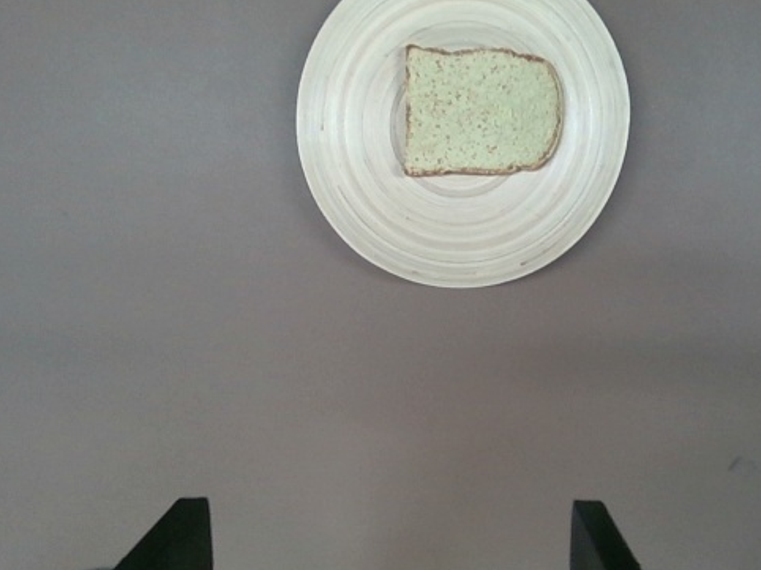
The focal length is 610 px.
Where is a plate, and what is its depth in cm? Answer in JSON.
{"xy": [453, 231], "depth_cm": 59.4}
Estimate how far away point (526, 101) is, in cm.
55.1
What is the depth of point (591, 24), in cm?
52.9
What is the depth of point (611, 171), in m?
0.553
